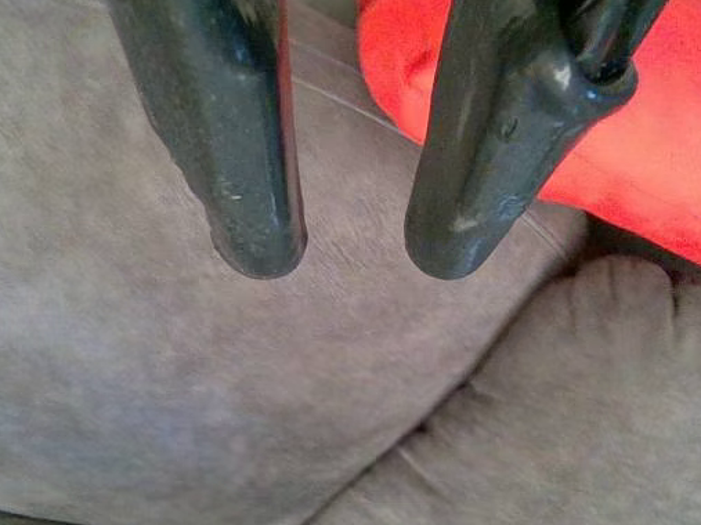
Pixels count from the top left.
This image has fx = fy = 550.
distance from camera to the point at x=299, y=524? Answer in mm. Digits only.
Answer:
592
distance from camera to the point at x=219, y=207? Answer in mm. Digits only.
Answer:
74
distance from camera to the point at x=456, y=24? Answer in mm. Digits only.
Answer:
72
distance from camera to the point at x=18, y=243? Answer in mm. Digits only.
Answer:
309
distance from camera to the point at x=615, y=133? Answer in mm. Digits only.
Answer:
212
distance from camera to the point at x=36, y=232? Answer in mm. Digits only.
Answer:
308
